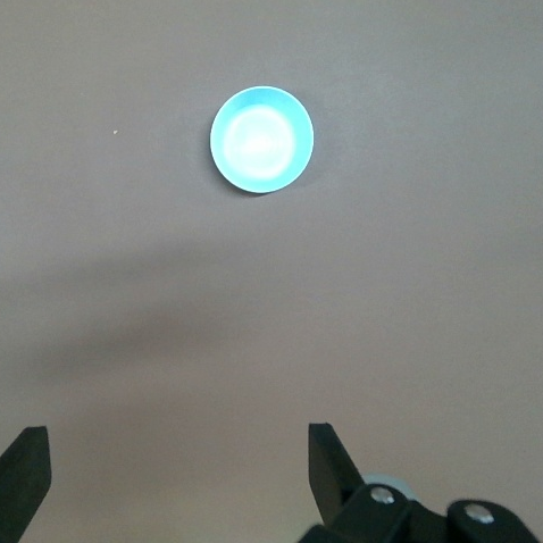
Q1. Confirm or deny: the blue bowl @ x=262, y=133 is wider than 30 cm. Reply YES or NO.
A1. NO

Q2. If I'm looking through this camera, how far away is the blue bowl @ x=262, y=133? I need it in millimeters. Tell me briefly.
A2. The distance from the camera to the blue bowl @ x=262, y=133 is 541 mm.

